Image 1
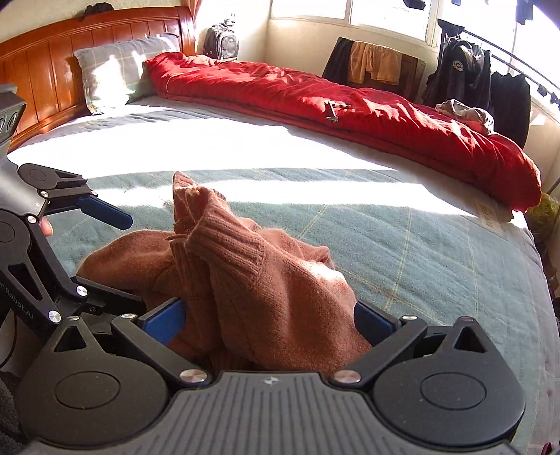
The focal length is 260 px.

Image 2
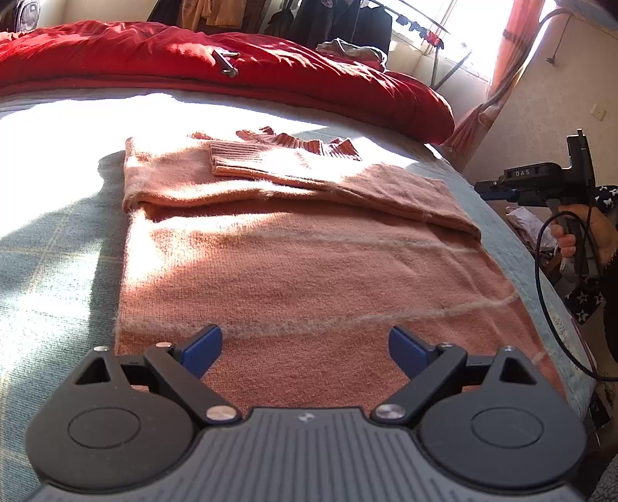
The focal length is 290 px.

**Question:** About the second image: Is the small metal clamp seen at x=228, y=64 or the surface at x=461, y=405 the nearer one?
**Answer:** The surface at x=461, y=405

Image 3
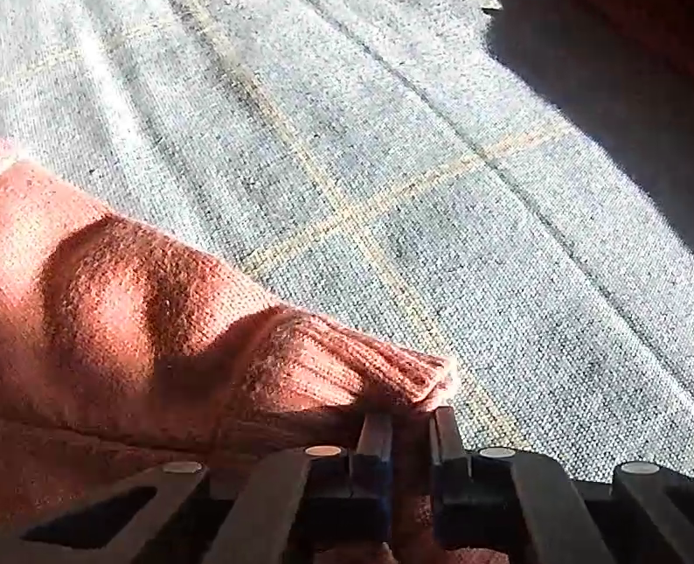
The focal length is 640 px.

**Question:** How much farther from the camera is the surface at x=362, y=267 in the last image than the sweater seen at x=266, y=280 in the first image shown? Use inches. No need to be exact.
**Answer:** 2 in

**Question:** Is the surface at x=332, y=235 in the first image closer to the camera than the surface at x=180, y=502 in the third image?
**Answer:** No

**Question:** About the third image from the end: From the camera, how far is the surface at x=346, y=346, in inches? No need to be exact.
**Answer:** ~7 in

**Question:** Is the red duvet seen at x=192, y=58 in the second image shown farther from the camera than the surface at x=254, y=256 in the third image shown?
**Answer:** Yes

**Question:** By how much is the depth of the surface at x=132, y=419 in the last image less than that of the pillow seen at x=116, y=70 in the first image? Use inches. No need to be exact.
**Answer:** 29 in

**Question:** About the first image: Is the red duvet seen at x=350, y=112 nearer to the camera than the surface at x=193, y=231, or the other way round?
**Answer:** The surface at x=193, y=231

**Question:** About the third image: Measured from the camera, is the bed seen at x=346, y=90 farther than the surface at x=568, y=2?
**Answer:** No

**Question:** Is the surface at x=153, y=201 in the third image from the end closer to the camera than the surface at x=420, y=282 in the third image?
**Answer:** No

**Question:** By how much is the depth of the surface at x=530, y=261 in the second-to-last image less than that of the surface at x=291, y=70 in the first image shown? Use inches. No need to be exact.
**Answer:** 20 in

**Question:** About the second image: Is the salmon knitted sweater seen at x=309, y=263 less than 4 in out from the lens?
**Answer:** No

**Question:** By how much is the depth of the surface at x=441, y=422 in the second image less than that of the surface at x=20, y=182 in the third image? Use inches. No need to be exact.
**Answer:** 6 in

